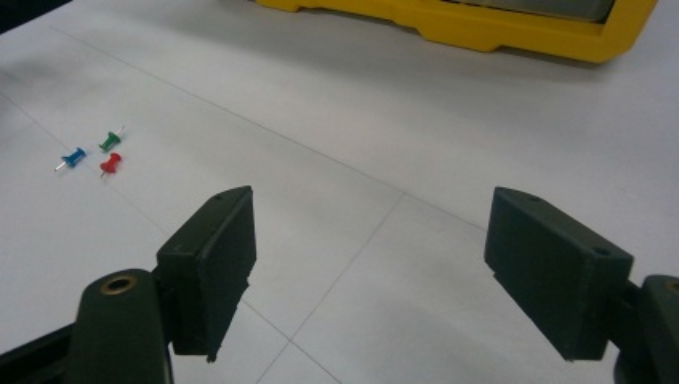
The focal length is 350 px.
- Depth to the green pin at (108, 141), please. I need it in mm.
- 253 millimeters
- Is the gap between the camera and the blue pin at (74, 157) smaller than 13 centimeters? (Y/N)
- N
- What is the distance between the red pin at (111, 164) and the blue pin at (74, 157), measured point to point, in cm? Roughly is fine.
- 3 centimeters
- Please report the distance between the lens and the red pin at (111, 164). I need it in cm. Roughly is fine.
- 24 centimeters
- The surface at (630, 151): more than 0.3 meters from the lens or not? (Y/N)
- N
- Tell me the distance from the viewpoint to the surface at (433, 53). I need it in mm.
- 266 millimeters
